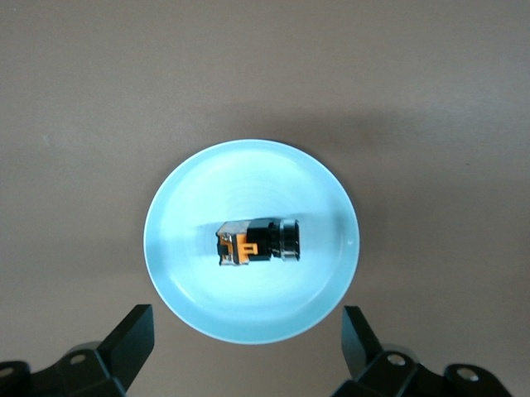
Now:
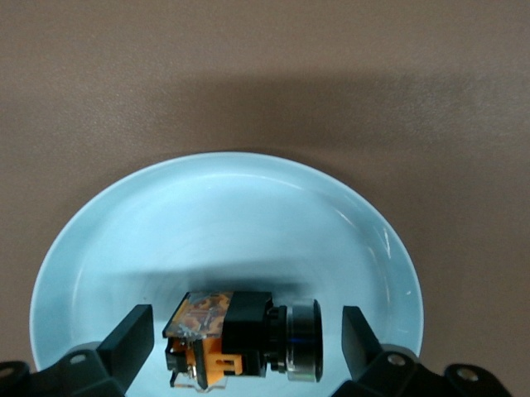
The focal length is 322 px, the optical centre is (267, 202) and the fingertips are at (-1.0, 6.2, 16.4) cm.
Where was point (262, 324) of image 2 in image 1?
[268, 229]
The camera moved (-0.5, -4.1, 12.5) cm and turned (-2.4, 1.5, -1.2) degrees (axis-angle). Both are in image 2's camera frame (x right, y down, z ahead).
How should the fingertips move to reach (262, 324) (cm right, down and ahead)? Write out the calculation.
Same point in image 1: (268, 229)
Lens distortion: small
With the camera's turn undone = (268, 229) rotated by (2.4, -1.5, 1.2) degrees = (259, 215)
Parallax in y = 215 - 324 = -109 px
Pixels from centre = 215 - 202 = 13 px
Depth = (focal length * move down - pixels from centre * move ahead) / parallax = (322 * (-4.1) - 13 * 12.5) / (-109) = (-1320.2 - 162.5) / (-109) = -1482.7 / (-109) = 13.6 cm
Right of the camera = (x - centre x) * depth / focal length = (262 - 267) * 13.6 / 322 = -0.2 cm
Down from the camera = (y - centre y) * depth / focal length = (324 - 202) * 13.6 / 322 = 5.2 cm
Offset = (right, down, depth) - fingertips = (-0.2, 5.2, 13.6) - (-1.0, 6.2, 16.4) = (0.8, -1.0, -2.8) cm
Between the fingers? maybe
